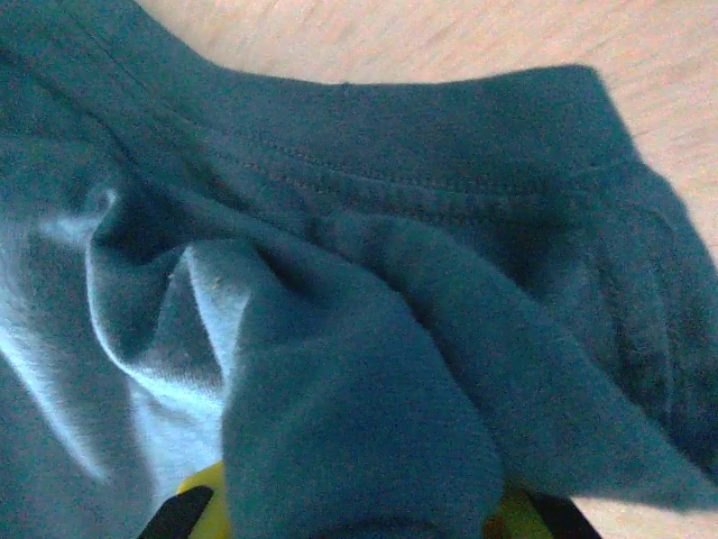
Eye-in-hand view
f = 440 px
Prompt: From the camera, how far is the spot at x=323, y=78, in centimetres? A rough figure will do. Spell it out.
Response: seventeen centimetres

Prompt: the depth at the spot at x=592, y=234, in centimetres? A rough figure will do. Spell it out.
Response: eighteen centimetres

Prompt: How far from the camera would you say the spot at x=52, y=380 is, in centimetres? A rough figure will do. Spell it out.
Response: seventeen centimetres

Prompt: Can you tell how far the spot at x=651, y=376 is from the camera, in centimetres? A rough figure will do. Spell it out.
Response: eighteen centimetres

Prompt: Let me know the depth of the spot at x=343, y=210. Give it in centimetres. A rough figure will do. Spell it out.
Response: seventeen centimetres

